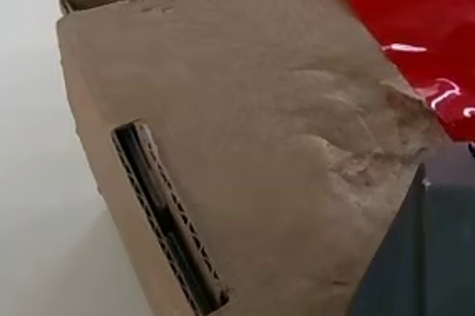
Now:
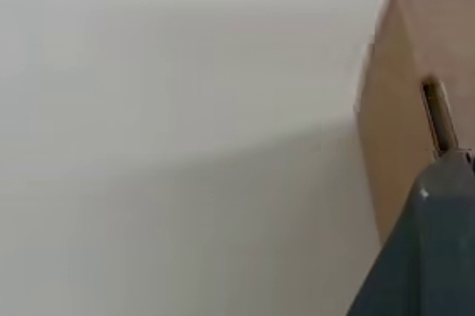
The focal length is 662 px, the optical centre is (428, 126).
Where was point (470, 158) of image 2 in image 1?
on the gripper
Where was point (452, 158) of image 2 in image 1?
on the gripper
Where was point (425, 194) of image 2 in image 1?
on the gripper
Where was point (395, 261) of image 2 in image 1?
on the gripper
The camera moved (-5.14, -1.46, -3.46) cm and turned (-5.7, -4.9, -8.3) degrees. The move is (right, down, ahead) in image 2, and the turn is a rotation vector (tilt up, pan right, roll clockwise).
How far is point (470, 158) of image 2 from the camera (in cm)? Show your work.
Match in image 1: it moves with the camera, so can't triangulate
Depth: about 8.7 cm
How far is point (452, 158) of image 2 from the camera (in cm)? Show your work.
Match in image 1: it moves with the camera, so can't triangulate
Depth: about 8.7 cm
